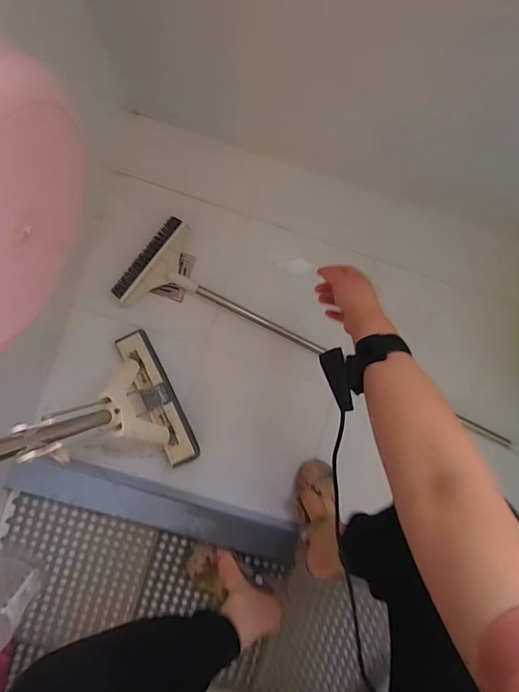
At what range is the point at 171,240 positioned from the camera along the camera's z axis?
0.833 metres

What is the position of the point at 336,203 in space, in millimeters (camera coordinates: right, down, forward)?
(170, -315, 866)

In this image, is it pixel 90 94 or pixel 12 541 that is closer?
pixel 90 94

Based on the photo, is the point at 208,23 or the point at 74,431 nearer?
the point at 74,431

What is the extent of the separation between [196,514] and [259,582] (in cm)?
18.2

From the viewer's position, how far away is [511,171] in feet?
2.694

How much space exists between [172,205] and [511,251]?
783mm

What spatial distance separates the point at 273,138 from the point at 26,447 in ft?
2.285

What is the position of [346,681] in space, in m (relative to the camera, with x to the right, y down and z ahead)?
(0.196, 0.748, 0.951)

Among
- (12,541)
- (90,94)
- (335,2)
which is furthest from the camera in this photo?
(12,541)

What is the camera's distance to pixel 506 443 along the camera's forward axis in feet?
3.074

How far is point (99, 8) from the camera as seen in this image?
68.2 centimetres

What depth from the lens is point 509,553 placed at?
27.1cm

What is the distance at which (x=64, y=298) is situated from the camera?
0.856 m

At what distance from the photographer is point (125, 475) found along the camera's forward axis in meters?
0.868

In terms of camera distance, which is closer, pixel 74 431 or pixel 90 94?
pixel 74 431

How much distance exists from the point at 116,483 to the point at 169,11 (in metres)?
0.929

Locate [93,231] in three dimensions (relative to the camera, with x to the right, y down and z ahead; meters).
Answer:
(-0.354, -0.247, 0.850)

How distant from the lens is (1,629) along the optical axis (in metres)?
0.720

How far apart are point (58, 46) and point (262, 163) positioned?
1.356 ft

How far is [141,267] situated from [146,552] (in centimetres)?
60.7

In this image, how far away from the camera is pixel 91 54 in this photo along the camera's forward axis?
0.722 metres

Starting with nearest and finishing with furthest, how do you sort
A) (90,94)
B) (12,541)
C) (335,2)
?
(335,2) < (90,94) < (12,541)
